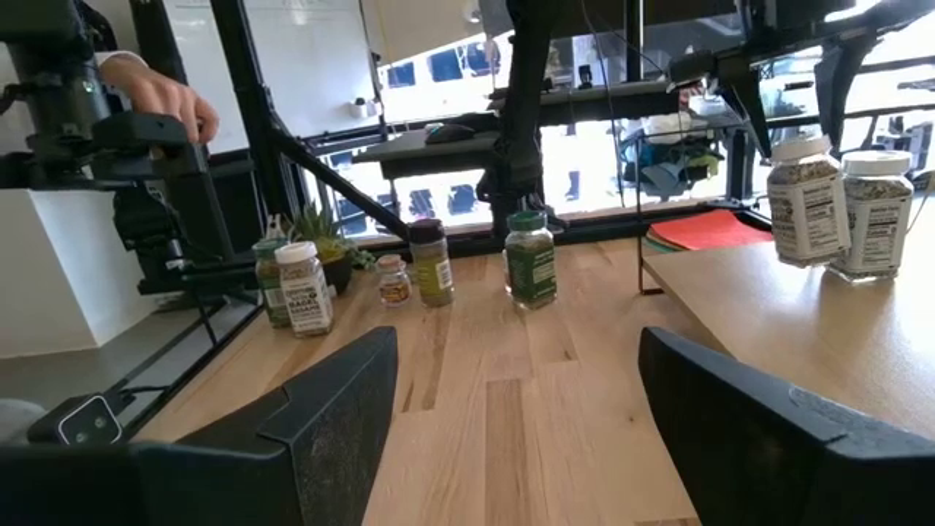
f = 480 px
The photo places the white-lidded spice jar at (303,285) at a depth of 549 mm.
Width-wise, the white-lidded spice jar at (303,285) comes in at 48 mm.
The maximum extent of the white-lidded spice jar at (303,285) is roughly 110 mm.
